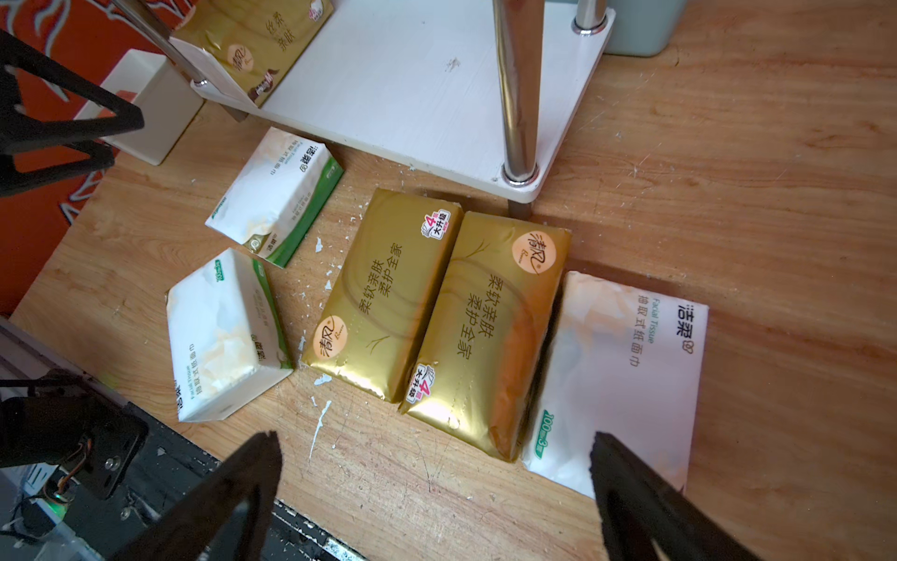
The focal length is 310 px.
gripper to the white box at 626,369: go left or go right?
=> right
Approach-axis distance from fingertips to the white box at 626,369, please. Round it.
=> 4 in
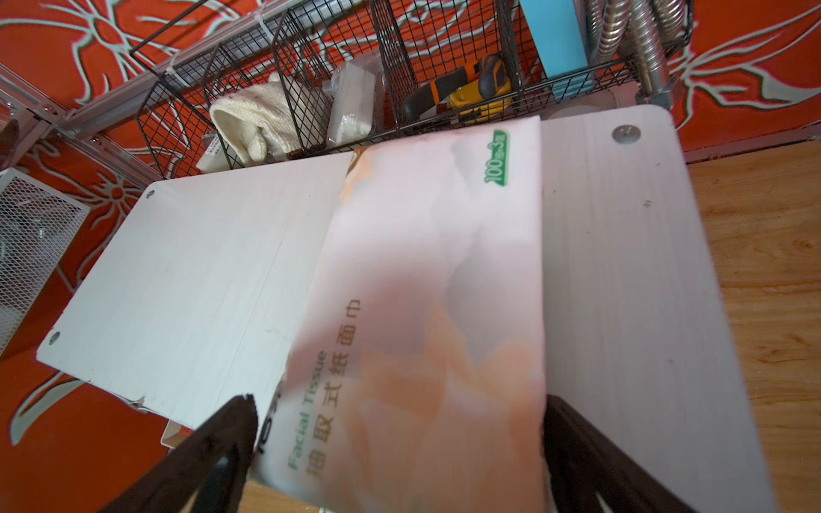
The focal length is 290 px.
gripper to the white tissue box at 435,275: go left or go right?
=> right
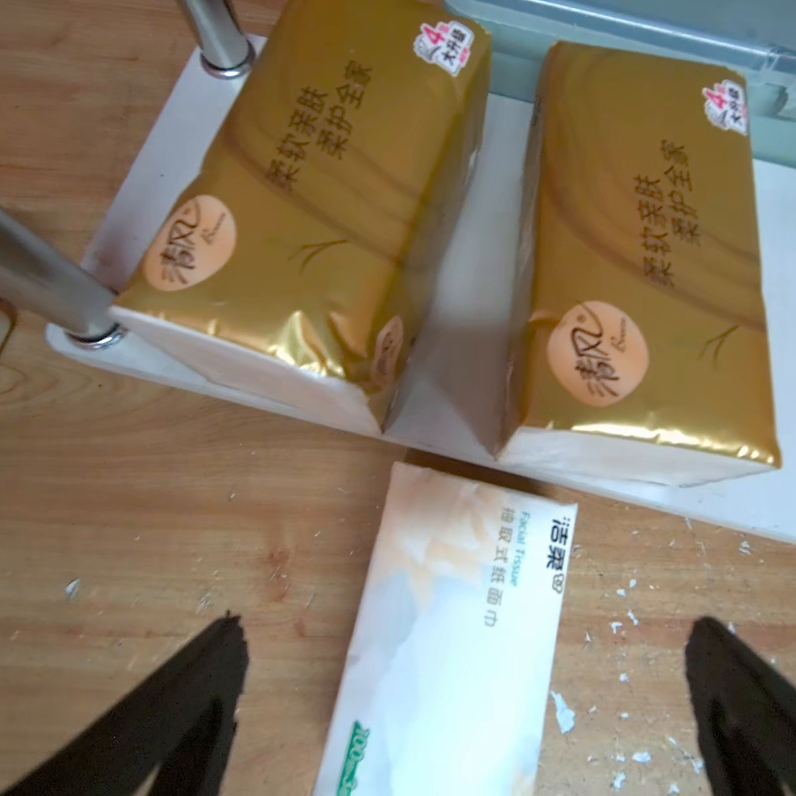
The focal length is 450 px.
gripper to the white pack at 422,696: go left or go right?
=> left
